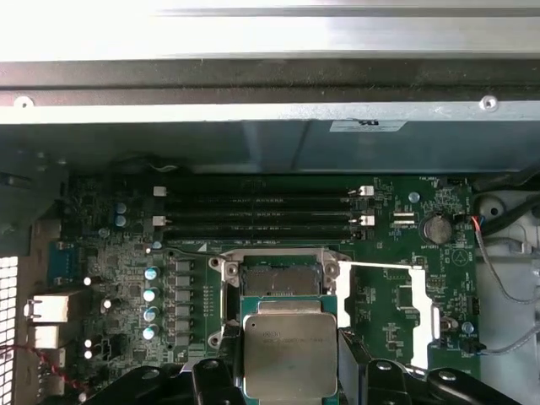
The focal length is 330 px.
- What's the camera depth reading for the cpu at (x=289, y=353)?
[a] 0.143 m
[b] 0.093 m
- [a]
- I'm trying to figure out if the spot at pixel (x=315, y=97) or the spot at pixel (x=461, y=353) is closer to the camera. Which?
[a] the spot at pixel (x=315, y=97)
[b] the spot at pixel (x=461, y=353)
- [a]
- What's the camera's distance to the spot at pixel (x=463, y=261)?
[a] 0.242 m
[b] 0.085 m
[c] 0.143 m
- [a]
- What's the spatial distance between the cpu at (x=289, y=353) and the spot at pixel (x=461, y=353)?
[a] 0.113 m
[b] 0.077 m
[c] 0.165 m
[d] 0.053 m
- [c]
